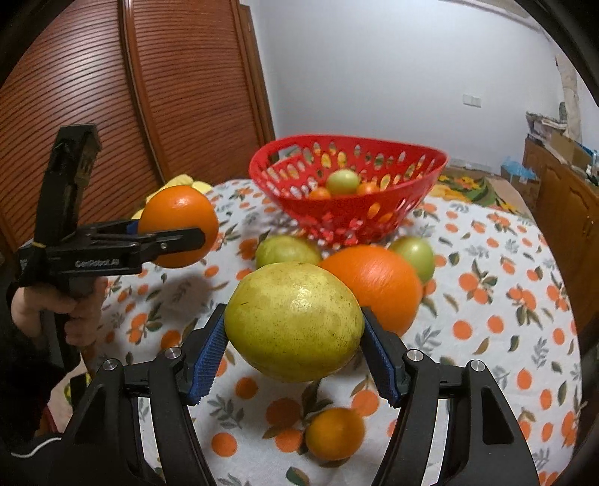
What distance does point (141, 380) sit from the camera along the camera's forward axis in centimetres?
6.1

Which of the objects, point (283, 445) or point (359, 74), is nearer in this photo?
point (283, 445)

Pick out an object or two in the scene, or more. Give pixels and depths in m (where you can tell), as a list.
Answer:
- red basket (412, 176)
- green fruit (343, 181): 0.321 m
- small orange (335, 434): 0.097 m
- yellow-green pear (294, 329): 0.086 m
- tablecloth (505, 318)

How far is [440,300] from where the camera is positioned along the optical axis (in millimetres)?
185

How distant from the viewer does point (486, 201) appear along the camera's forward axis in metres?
0.761

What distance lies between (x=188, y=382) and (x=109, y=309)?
29.4cm

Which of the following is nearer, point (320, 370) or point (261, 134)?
point (320, 370)

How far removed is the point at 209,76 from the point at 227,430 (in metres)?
1.252

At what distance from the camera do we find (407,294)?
0.131 m

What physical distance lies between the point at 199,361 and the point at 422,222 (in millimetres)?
308

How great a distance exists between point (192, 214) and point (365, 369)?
18.7 cm

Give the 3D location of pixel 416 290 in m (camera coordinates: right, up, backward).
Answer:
(0.083, -0.029, -0.138)

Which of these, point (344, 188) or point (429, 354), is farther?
point (344, 188)

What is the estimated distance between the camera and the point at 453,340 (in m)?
0.151

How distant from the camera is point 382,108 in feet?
5.425

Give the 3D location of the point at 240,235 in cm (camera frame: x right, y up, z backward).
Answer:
(-7.7, 1.8, -33.0)

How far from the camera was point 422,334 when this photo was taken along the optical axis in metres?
0.164

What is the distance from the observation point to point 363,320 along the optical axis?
0.336 ft
